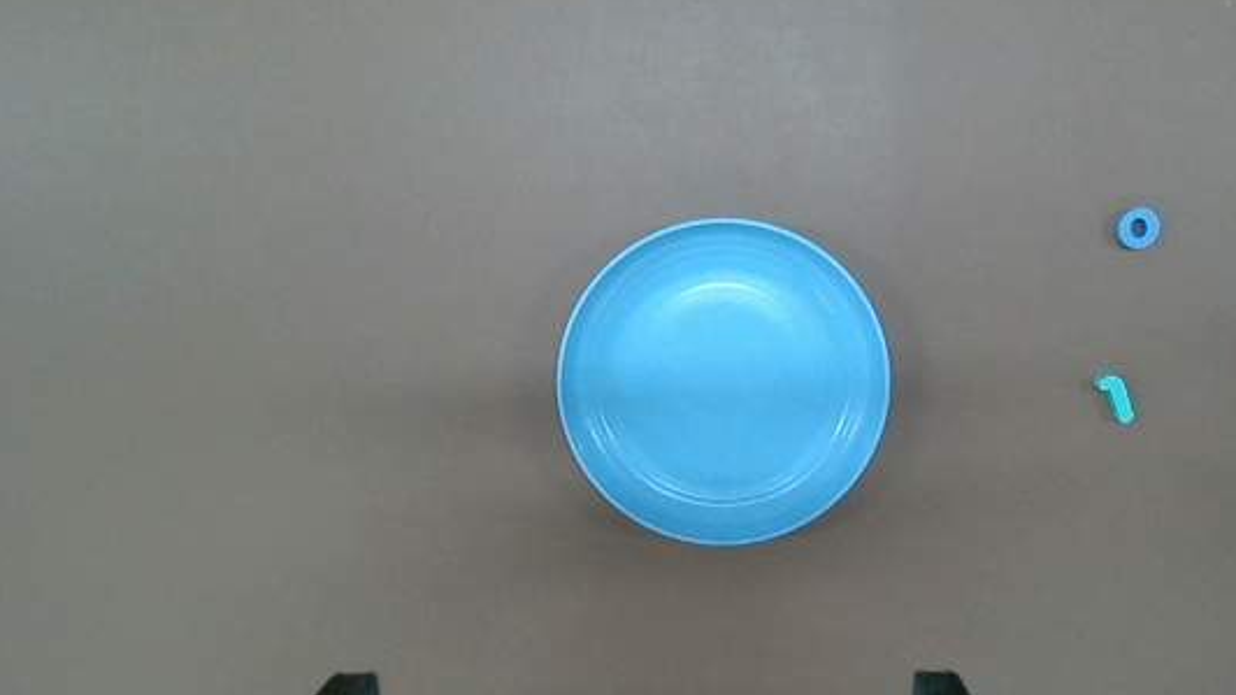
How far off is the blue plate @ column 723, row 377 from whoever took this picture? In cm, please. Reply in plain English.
I'd say 55.3 centimetres.

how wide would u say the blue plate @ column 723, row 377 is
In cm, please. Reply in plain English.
Approximately 19.6 centimetres.

